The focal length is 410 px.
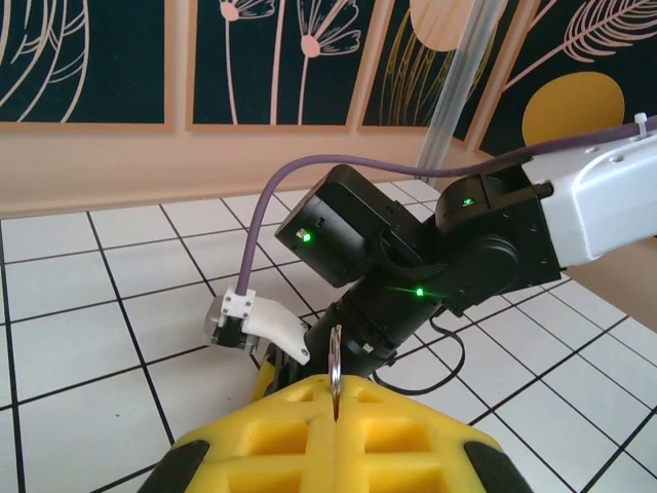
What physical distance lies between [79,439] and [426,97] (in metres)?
0.86

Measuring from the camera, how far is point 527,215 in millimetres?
223

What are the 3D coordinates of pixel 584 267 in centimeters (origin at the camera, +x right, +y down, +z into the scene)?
(48.4, 3.5, 75.5)

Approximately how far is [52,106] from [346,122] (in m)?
0.49

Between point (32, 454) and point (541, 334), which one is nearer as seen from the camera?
point (32, 454)

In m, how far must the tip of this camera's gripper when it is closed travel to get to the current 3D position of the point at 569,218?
0.19

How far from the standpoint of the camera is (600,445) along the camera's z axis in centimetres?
42.4

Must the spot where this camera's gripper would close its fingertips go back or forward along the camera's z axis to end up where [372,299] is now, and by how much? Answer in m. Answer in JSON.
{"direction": "forward", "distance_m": 0.183}

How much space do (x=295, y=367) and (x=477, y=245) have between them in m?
0.15

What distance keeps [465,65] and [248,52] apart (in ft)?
1.64

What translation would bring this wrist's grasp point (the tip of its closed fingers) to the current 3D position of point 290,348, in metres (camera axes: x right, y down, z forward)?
(-0.027, 0.037, 0.195)

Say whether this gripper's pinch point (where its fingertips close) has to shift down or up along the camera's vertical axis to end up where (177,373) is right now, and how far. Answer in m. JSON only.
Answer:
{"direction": "down", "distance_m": 0.085}

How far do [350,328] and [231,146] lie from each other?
505 mm

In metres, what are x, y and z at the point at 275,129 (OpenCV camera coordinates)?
(-0.091, -0.213, 0.728)

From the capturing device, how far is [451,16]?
31.83 inches

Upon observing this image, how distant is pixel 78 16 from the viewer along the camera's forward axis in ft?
1.61

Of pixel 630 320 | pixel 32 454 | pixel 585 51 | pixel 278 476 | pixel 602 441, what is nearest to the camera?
pixel 278 476

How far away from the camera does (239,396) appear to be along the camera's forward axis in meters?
0.38

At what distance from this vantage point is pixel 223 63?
61.3 cm

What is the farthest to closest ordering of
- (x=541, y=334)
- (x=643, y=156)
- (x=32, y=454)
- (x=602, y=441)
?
(x=541, y=334), (x=602, y=441), (x=32, y=454), (x=643, y=156)

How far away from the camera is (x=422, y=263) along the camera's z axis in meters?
0.26

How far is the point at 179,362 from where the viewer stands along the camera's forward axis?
0.40m

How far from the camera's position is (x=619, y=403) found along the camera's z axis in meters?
0.48

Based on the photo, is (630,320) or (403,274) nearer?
(403,274)

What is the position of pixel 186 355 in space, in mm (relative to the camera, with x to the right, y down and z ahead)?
(-141, 108, 407)

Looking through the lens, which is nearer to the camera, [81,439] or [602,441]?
[81,439]

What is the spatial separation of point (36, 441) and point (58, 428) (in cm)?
1.5
